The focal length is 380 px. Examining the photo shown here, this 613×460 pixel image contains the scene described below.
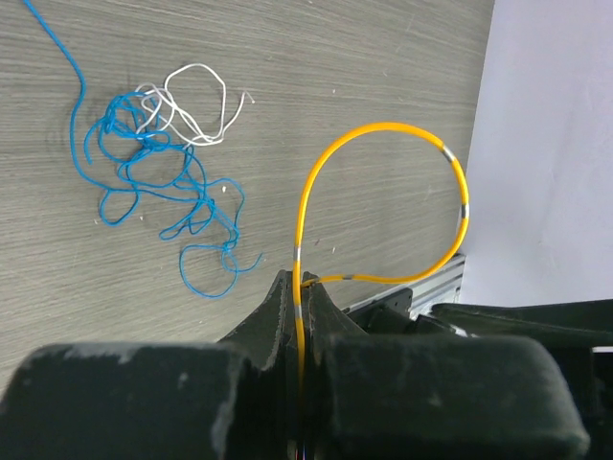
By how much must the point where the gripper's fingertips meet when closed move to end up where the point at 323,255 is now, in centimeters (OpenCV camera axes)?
(2.3, 1.1, 33.0)

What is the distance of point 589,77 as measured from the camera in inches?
22.74

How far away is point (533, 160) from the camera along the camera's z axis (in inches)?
25.65

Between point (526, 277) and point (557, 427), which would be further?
point (526, 277)

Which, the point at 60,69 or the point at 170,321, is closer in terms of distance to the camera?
the point at 60,69

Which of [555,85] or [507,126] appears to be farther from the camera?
[507,126]

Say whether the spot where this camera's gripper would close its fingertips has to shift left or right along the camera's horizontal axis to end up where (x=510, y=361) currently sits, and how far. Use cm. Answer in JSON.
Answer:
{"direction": "right", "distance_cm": 2.1}

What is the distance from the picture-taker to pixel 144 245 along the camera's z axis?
31.8cm

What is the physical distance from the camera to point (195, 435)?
29 millimetres

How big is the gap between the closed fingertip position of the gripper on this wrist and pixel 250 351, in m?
0.080

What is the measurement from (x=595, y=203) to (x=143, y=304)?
26.63 inches

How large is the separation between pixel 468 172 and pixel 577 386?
0.595m

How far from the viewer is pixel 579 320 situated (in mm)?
196

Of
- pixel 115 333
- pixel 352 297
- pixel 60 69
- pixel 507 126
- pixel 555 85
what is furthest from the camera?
pixel 507 126

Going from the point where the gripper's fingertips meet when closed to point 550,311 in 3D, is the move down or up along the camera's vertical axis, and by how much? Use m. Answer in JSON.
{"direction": "down", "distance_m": 0.025}

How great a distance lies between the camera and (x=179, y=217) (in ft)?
1.094

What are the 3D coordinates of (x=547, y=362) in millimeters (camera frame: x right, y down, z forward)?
(22, 12, 34)

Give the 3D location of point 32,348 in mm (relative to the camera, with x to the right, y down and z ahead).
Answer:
(-206, 87, 278)

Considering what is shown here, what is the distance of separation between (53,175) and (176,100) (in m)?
0.109

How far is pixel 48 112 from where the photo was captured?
250mm

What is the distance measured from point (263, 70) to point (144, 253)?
200 millimetres

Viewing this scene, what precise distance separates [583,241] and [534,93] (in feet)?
0.858

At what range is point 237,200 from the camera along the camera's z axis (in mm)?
370

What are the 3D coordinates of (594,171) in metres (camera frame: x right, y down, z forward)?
(0.458, -0.098, 0.594)

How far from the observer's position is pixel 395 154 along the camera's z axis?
53.3cm

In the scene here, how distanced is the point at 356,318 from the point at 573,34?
556 mm

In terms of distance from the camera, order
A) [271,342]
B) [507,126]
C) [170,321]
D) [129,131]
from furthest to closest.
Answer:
1. [507,126]
2. [170,321]
3. [129,131]
4. [271,342]
